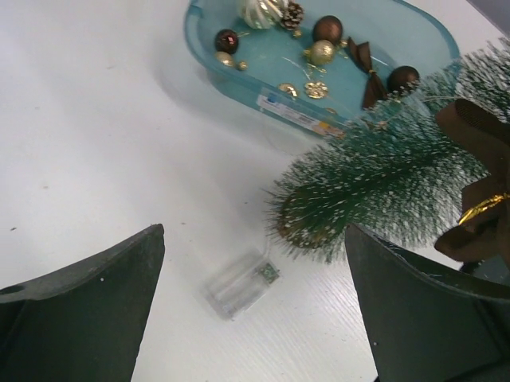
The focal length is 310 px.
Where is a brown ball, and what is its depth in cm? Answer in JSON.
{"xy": [328, 28], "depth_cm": 46.8}
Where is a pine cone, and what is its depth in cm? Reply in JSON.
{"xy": [291, 20], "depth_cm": 48.0}
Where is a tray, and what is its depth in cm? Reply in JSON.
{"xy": [404, 36], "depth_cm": 48.7}
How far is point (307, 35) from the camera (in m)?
0.506
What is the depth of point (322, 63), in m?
0.473
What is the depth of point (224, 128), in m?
0.427
